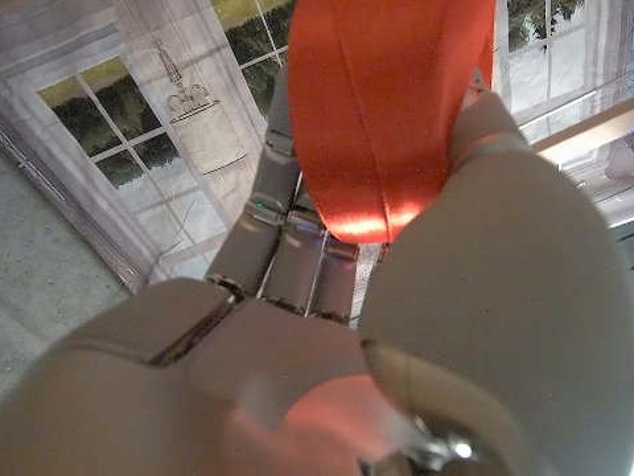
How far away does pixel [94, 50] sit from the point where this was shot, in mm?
~591 millimetres
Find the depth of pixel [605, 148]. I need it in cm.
~66.4 centimetres
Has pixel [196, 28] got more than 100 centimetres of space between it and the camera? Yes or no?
no
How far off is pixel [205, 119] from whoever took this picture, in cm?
~64.2 centimetres
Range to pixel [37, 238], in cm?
~71.0 centimetres
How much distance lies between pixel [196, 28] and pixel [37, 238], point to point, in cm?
~52.7 centimetres
